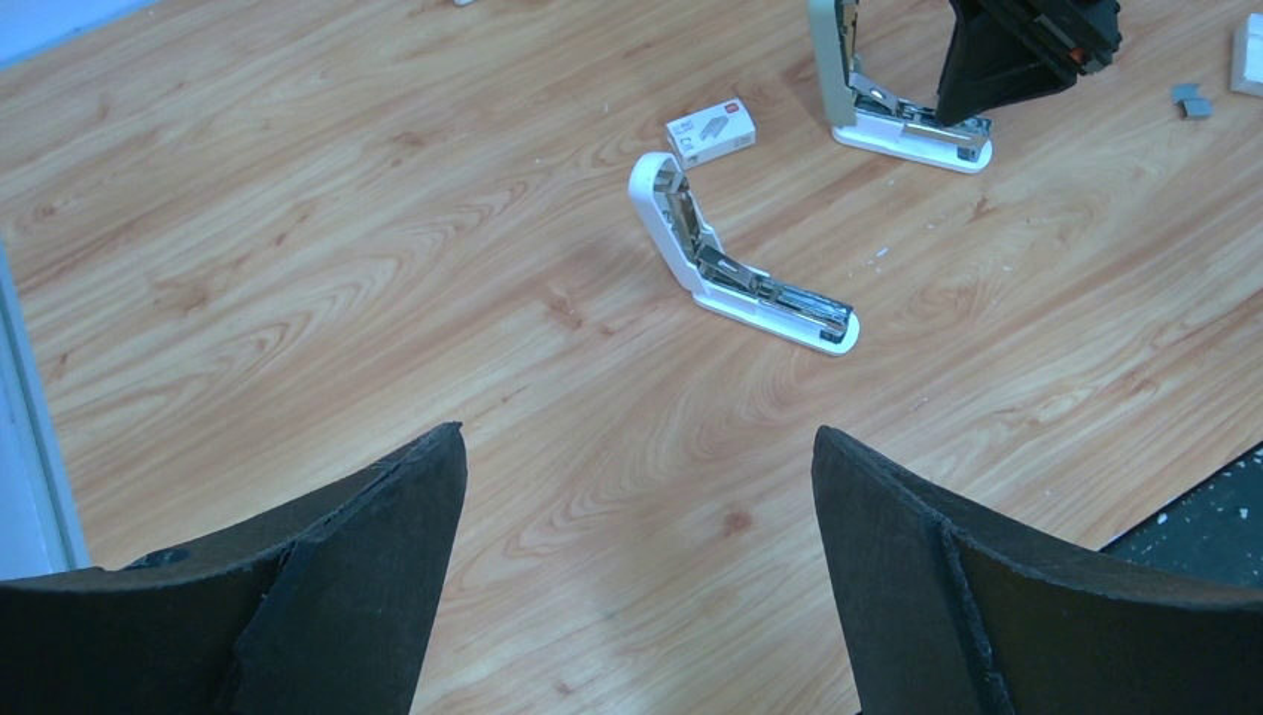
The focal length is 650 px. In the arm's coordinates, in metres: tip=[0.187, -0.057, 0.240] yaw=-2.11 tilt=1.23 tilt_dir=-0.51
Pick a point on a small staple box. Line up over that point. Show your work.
Small staple box: pixel (712, 133)
Going straight down, the gripper lands at: (671, 530)
Offset right in the picture ≈ 0.029 m
Offset up in the picture ≈ 0.259 m
Picture right, in the arm's axes = (cos(yaw), sin(yaw)) = (cos(-2.11), sin(-2.11)) = (-0.513, -0.858)
Picture up, in the arm's axes = (-sin(yaw), cos(yaw)) = (0.858, -0.513)
Move = offset right × picture right + offset up × picture up = 0.029 × (-0.513, -0.858) + 0.259 × (0.858, -0.513) = (0.207, -0.158) m
Goal = tip + move = (0.187, -0.057) + (0.207, -0.158) = (0.394, -0.215) m
Distance to move = √(0.207² + (-0.158)²) = 0.260 m
Lined up before moving (within 0.02 m)? 0.260 ≥ 0.02, so no
